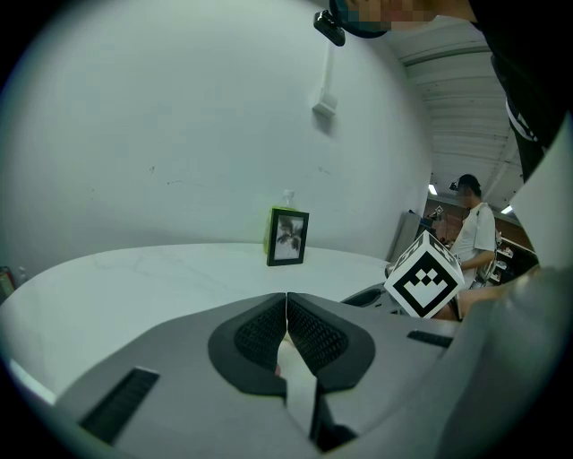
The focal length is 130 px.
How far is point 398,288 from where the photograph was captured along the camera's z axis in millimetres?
109

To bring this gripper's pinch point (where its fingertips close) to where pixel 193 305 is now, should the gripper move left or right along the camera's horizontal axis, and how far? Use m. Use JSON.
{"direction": "left", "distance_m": 0.167}

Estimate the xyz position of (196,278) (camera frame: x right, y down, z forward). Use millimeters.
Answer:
(-193, 108, 252)

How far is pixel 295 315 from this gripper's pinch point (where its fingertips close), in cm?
2.3

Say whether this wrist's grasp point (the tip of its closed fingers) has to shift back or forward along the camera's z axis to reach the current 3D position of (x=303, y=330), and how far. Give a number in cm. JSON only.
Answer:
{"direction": "back", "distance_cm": 2.9}

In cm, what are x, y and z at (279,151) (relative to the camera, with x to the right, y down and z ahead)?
(-2.1, -26.6, 42.7)

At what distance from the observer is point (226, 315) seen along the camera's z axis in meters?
0.069

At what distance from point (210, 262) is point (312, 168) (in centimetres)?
47.2

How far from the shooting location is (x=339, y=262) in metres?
0.466

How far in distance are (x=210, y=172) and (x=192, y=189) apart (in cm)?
7.7

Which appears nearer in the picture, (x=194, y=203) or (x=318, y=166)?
(x=194, y=203)

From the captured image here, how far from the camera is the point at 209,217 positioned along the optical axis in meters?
0.397

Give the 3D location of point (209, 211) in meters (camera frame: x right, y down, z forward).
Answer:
(-0.240, -0.055, 0.393)

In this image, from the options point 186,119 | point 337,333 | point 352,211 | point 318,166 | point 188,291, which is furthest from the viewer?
point 352,211

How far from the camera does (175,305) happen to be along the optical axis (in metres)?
0.174

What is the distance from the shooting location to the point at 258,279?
11.87 inches

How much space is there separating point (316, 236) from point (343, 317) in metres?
0.547

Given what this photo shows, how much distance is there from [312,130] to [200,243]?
1.897 feet

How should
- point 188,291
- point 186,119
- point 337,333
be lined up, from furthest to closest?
1. point 186,119
2. point 188,291
3. point 337,333

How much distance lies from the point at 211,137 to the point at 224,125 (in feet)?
0.173

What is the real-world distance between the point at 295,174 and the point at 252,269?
1.176 ft

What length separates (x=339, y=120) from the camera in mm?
482

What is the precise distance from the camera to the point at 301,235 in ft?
1.298

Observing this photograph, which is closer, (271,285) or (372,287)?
(372,287)

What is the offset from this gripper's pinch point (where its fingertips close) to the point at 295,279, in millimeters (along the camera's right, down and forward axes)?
(17, 75, 218)

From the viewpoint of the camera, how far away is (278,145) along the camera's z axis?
0.420m

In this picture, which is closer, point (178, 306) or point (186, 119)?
point (178, 306)
